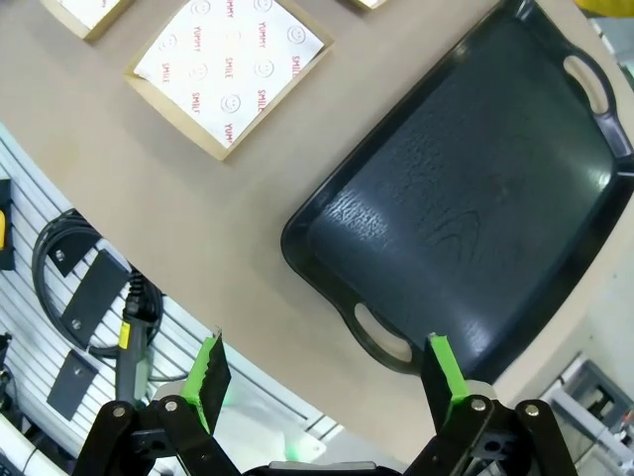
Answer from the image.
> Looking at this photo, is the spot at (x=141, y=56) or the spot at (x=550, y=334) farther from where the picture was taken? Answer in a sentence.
From the camera's viewpoint, the farther of the spot at (x=141, y=56) and the spot at (x=550, y=334) is the spot at (x=550, y=334).
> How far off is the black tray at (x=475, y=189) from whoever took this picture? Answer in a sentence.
In this image, the depth of the black tray at (x=475, y=189) is roughly 33.3 centimetres.
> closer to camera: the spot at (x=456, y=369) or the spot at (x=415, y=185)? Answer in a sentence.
Out of the spot at (x=456, y=369) and the spot at (x=415, y=185), closest to the camera is the spot at (x=456, y=369).
